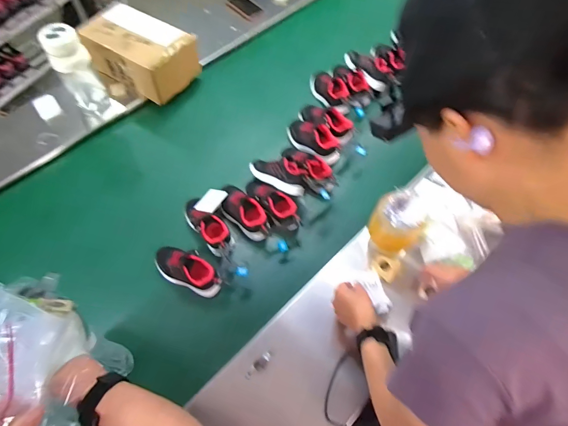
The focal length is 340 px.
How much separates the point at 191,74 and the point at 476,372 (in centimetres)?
105.2

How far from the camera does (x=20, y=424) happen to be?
301 mm

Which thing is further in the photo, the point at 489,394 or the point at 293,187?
the point at 293,187

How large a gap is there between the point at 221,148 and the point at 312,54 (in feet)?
2.235

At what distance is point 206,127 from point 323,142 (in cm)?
40.8

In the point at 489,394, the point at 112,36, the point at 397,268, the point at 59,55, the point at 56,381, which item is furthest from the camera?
the point at 112,36

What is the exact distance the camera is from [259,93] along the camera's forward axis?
1.410 m

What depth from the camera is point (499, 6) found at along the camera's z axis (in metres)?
0.265

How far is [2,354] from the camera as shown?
312 millimetres

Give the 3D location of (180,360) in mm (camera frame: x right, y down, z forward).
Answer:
(-228, 325, 703)

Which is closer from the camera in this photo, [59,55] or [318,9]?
[59,55]

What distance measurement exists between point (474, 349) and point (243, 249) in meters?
0.608

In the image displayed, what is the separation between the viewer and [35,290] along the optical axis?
20.23 inches

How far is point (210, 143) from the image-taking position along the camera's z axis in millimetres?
1094

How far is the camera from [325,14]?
141.5cm

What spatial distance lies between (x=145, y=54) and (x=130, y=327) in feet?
2.449

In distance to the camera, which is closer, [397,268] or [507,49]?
[507,49]

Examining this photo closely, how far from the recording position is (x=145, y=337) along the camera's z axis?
70.1 cm

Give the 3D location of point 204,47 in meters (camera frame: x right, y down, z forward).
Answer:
(-0.278, -0.561, 1.196)

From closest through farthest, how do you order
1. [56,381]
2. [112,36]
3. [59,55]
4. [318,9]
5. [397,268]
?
[56,381], [397,268], [59,55], [112,36], [318,9]

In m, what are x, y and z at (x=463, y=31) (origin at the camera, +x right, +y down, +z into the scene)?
(0.138, -0.140, 0.283)

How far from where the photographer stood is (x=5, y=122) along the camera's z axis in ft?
3.048

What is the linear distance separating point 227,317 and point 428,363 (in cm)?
52.6
